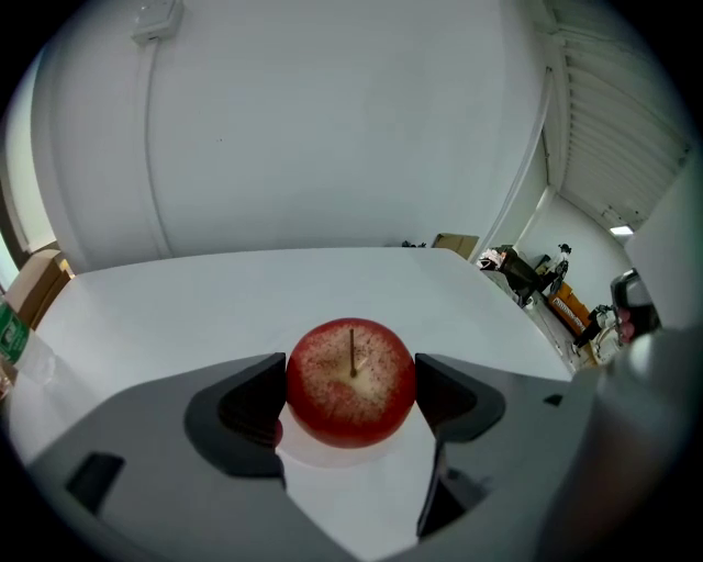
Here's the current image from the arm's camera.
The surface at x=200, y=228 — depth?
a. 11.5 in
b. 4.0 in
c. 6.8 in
a
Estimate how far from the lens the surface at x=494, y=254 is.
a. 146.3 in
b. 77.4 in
b
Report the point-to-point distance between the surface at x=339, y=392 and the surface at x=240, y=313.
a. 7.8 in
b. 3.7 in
a
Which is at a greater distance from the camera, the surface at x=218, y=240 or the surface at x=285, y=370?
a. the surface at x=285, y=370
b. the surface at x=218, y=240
b
